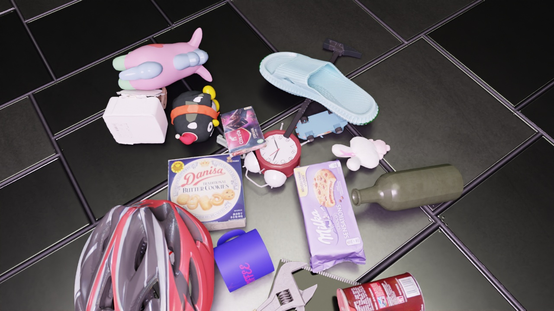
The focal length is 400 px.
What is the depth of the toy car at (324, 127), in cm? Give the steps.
Edge pixels: (296, 134), (346, 120)
Real size ≈ 11.0 cm
Size in the image = sqrt((346 - 296)^2 + (134 - 120)^2) = 52 px
Depth = focal length * real size / size in the image = 400 * 11.0 / 52 = 84.6 cm
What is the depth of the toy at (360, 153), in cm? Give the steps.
Edge pixels: (333, 154), (389, 146)
Real size ≈ 11.5 cm
Size in the image = sqrt((389 - 333)^2 + (154 - 146)^2) = 57 px
Depth = focal length * real size / size in the image = 400 * 11.5 / 57 = 80.7 cm
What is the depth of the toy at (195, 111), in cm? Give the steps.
Edge pixels: (190, 90), (190, 144)
Real size ≈ 11.1 cm
Size in the image = 144 - 90 = 54 px
Depth = focal length * real size / size in the image = 400 * 11.1 / 54 = 82.2 cm
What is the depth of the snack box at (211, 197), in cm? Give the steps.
Edge pixels: (167, 192), (243, 192)
Real size ≈ 14.6 cm
Size in the image = 243 - 167 = 76 px
Depth = focal length * real size / size in the image = 400 * 14.6 / 76 = 76.8 cm
